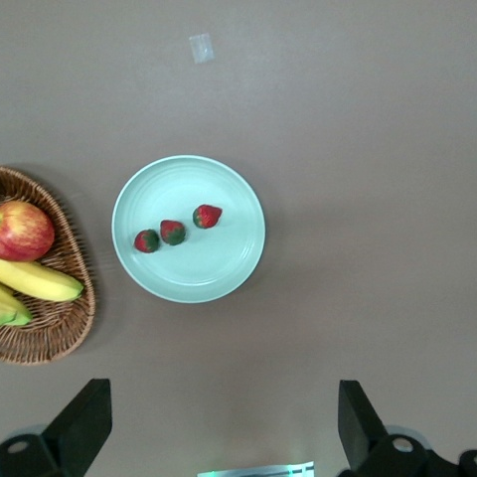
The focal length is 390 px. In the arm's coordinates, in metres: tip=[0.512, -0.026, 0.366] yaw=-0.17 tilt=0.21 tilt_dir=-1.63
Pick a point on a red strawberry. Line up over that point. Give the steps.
Red strawberry: at (206, 214)
Where the gripper would land: (235, 211)
Error right in the image ≈ -0.037 m
Error up in the image ≈ 0.003 m
Image right, in the arm's axes = (cos(yaw), sin(yaw)) = (cos(-0.17), sin(-0.17)) = (0.986, -0.169)
Image up, in the arm's axes = (-sin(yaw), cos(yaw)) = (0.169, 0.986)
Move = error right × image right + error up × image up = -0.037 × (0.986, -0.169) + 0.003 × (0.169, 0.986) = (-0.036, 0.009) m
New position = tip + move = (0.512, -0.026) + (-0.036, 0.009) = (0.476, -0.017) m
Length of the move = √((-0.036)² + 0.009²) = 0.037 m
Lined up already (within 0.02 m)? 0.037 ≥ 0.02, so no
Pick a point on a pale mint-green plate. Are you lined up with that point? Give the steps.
Pale mint-green plate: at (198, 270)
Where the gripper would land: (235, 211)
Error right in the image ≈ -0.055 m
Error up in the image ≈ -0.082 m
Image right, in the arm's axes = (cos(yaw), sin(yaw)) = (cos(-0.17), sin(-0.17)) = (0.986, -0.169)
Image up, in the arm's axes = (-sin(yaw), cos(yaw)) = (0.169, 0.986)
Move = error right × image right + error up × image up = -0.055 × (0.986, -0.169) + (-0.082) × (0.169, 0.986) = (-0.068, -0.072) m
New position = tip + move = (0.512, -0.026) + (-0.068, -0.072) = (0.444, -0.098) m
Length of the move = √((-0.068)² + (-0.072)²) = 0.099 m
Lined up (within 0.02 m)? 0.099 ≥ 0.02, so no
